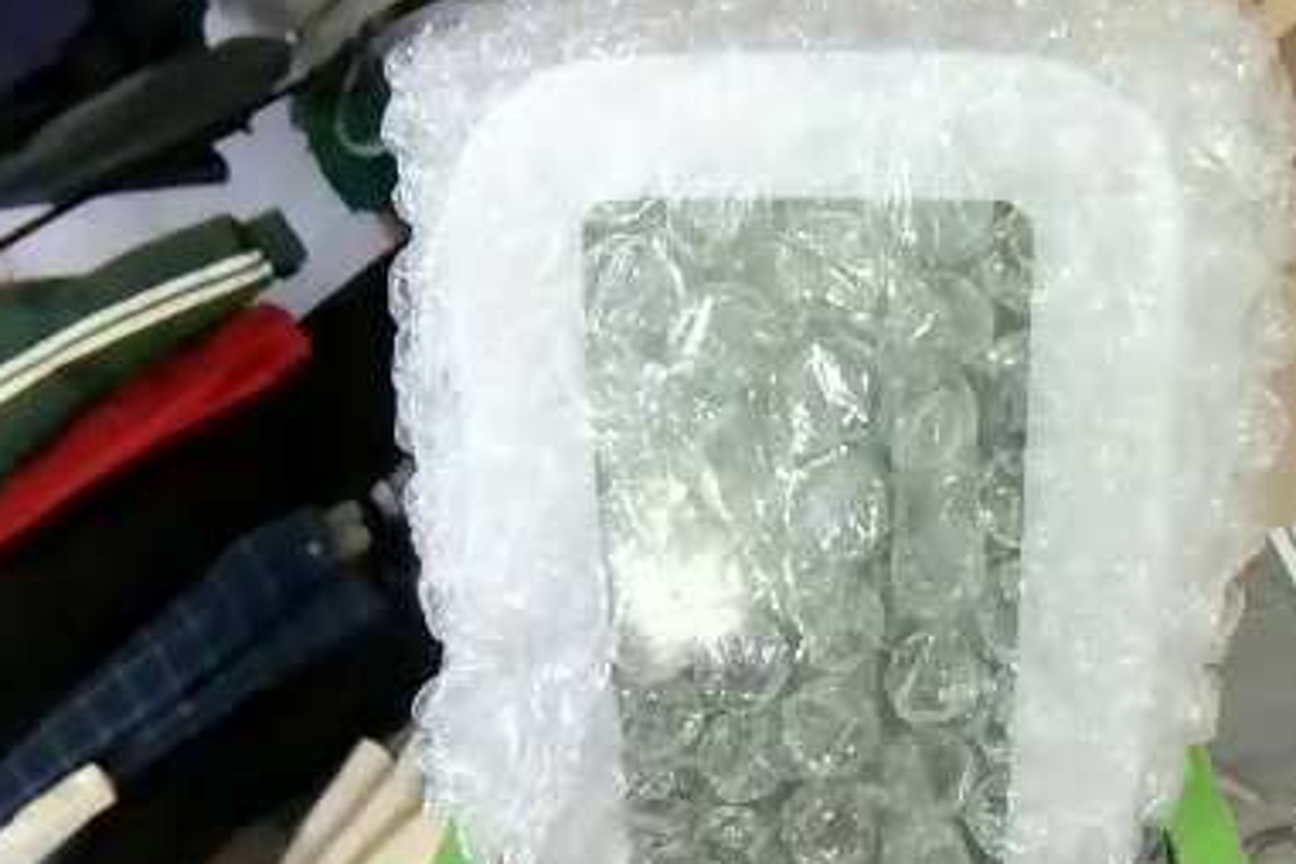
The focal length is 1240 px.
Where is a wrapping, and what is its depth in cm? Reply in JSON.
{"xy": [852, 307], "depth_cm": 9.7}
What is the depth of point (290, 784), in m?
1.290
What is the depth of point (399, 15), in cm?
171.1
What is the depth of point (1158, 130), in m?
0.092
